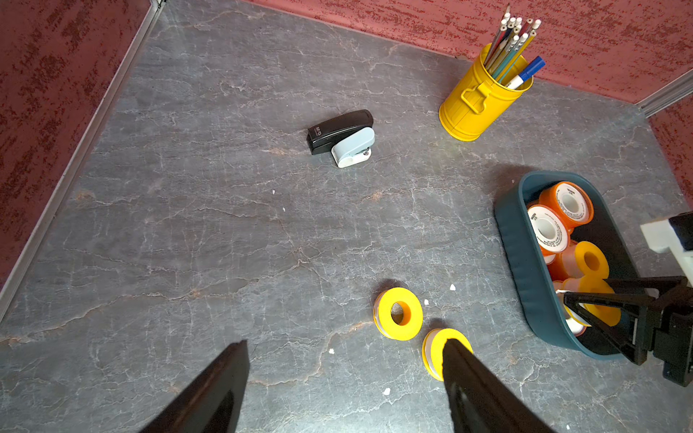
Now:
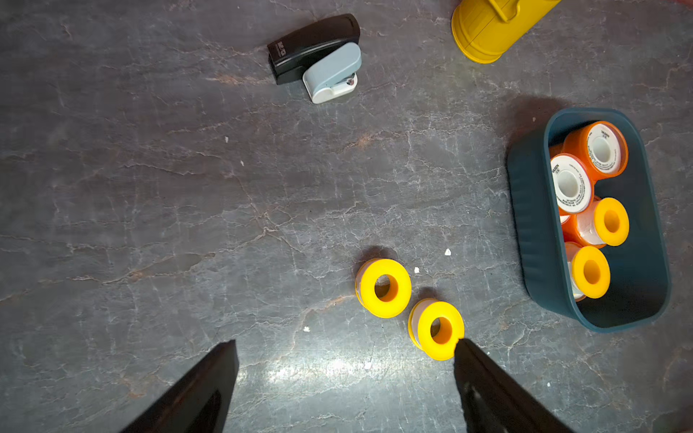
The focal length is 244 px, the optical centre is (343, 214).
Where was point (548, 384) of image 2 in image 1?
[567, 427]
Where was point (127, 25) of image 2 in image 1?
[212, 116]
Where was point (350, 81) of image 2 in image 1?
[366, 153]
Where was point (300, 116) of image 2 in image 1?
[328, 176]
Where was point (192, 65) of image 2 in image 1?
[253, 141]
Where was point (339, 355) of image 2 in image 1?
[360, 378]
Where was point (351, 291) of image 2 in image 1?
[370, 317]
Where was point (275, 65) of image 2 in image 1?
[312, 142]
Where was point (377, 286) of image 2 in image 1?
[392, 313]
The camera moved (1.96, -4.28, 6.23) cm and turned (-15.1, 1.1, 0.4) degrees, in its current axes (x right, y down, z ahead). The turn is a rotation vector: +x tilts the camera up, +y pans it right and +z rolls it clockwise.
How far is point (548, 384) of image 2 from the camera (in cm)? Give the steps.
Same point in image 1: (567, 427)
Lens distortion: small, but non-square pixels can throw off triangulation
Estimated depth ≈ 32.0 cm
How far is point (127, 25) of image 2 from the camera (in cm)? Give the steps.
Same point in image 1: (212, 116)
Lens distortion: small, but non-square pixels can throw off triangulation
Estimated depth ≈ 25.5 cm
